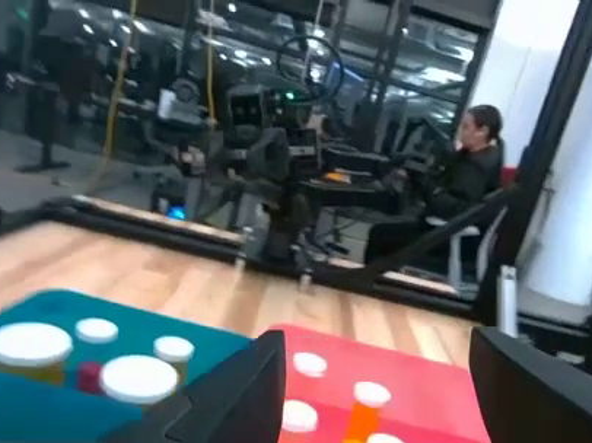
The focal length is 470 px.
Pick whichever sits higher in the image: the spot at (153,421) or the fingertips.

the fingertips

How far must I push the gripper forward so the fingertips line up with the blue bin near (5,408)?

14.0cm

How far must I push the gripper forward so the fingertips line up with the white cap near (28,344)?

16.9cm

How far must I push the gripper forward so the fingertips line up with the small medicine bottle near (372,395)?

22.6cm

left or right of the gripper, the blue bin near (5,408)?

left

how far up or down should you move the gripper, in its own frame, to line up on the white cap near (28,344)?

down by 9.4cm

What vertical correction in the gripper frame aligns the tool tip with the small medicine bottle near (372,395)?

down by 17.1cm

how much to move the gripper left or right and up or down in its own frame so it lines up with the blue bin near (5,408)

left by 21.0cm / down by 12.2cm

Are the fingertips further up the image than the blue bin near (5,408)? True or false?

true

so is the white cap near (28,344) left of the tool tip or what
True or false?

true

